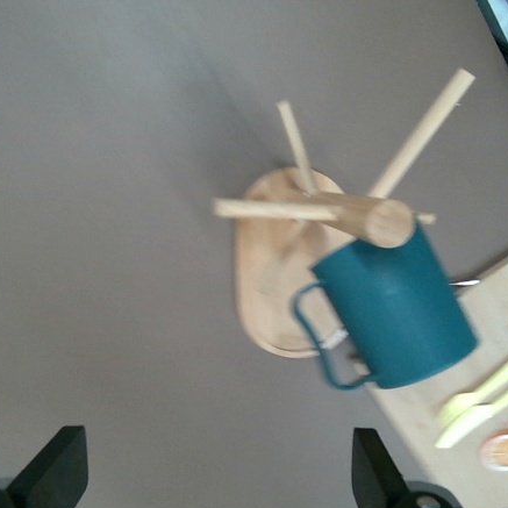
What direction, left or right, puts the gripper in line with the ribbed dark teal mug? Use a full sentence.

Compared with the jaws, the ribbed dark teal mug is off to the right.

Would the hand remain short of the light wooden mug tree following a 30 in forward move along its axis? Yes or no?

no

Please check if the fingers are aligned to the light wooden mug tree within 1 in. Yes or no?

no

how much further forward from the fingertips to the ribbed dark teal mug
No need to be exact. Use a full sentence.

The remaining forward travel before the fingers are even with the ribbed dark teal mug is 4 in.

